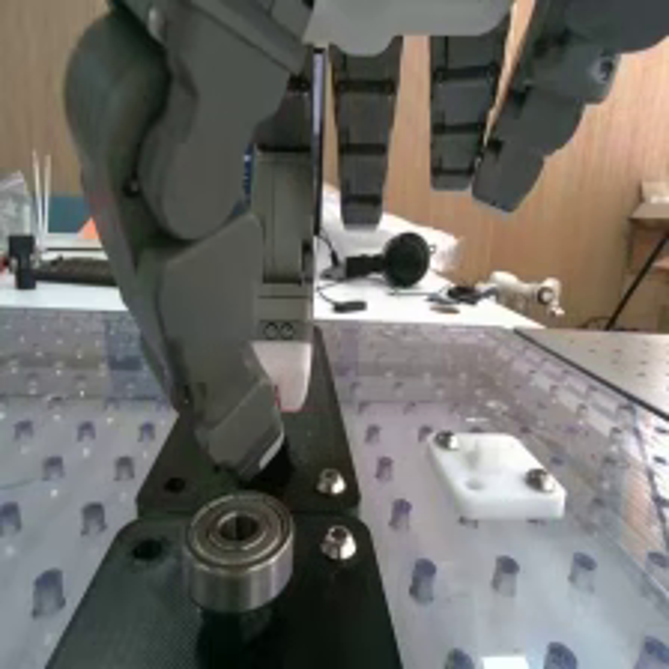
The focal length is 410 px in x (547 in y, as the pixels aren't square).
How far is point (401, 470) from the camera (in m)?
0.16
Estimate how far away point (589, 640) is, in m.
0.10
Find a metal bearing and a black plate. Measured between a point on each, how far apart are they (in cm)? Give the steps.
Metal bearing: at (240, 551), depth ≈ 8.1 cm
Black plate: at (356, 589), depth ≈ 9.8 cm
Difference in the image plane ≈ 2.8 cm
Depth difference = 9.8 − 8.1 = 1.7 cm
Distance = √(difference in the image plane² + depth difference²) = √(2.8² + 1.7²) = 3.3 cm
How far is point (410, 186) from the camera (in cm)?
249.4
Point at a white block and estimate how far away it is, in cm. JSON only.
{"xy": [497, 476], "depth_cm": 14.6}
